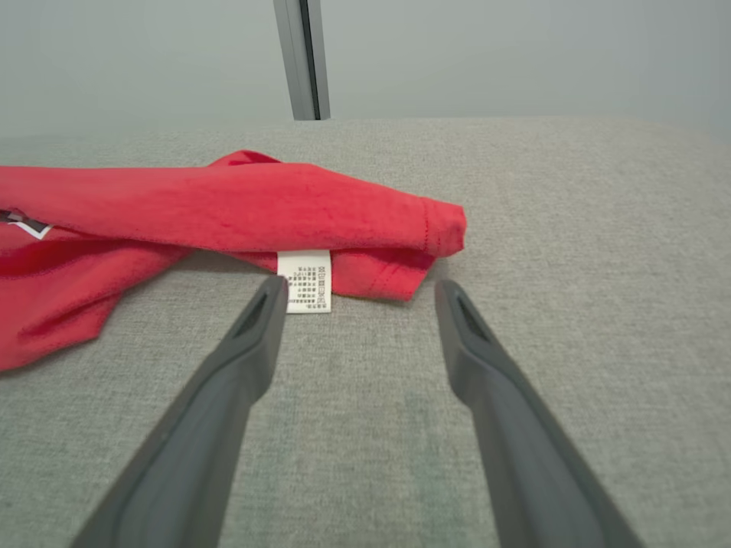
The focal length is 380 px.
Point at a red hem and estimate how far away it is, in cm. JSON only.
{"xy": [383, 283], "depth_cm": 16.5}
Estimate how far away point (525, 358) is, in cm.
15.1
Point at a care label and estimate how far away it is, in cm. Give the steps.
Pixel: (305, 281)
Opposite edges: (303, 250), (305, 314)
Size in the image = √((305 − 303)² + (314 − 250)²) = 64 px
Real size ≈ 3.1 cm
Depth = focal length × real size / size in the image = 380 × 3.1 / 64 = 18.4 cm
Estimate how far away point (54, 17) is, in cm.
55.2
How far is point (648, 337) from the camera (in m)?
0.158
